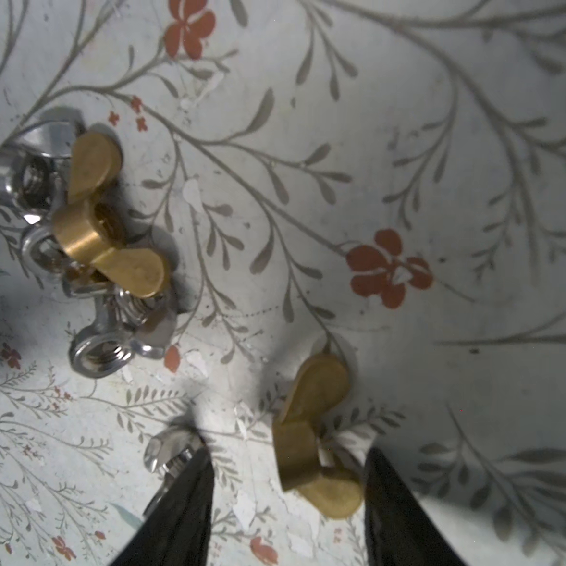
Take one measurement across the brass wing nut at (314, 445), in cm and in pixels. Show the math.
True size ≈ 4.5 cm
Edge pixels: (305, 361), (323, 514)
Size in the image = √((323 - 305)² + (514 - 361)²) = 154 px
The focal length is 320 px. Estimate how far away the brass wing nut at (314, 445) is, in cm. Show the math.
Depth = focal length × true size / size in the image = 320 × 4.5 / 154 = 9.4 cm
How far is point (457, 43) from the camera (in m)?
0.062
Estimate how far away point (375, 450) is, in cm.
9.0
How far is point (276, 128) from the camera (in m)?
0.080
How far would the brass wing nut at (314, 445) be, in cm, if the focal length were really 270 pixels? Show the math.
Depth = focal length × true size / size in the image = 270 × 4.5 / 154 = 7.9 cm
